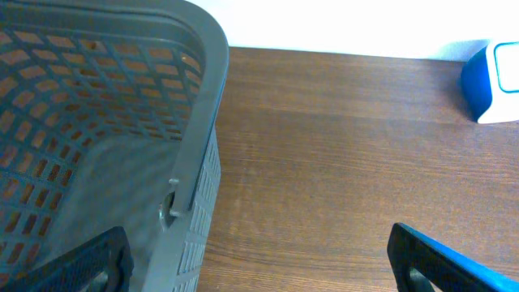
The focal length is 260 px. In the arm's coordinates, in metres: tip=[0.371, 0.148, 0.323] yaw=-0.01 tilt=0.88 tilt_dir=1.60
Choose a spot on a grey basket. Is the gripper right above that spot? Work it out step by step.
Grey basket: at (114, 66)
Where the gripper would land: (268, 259)
Gap right in the image ≈ -0.171 m
Gap up in the image ≈ 0.195 m
Image right, in the arm's axes = (cos(yaw), sin(yaw)) = (cos(-0.01), sin(-0.01)) = (1.000, -0.010)
Image up, in the arm's axes = (-sin(yaw), cos(yaw)) = (0.010, 1.000)
Move = gap right × image right + gap up × image up = -0.171 × (1.000, -0.010) + 0.195 × (0.010, 1.000) = (-0.169, 0.197) m
New position = tip + move = (0.371, 0.148) + (-0.169, 0.197) = (0.202, 0.345) m
Distance to move = √((-0.169)² + 0.197²) = 0.260 m
Lined up (within 0.02 m)? 0.260 ≥ 0.02, so no
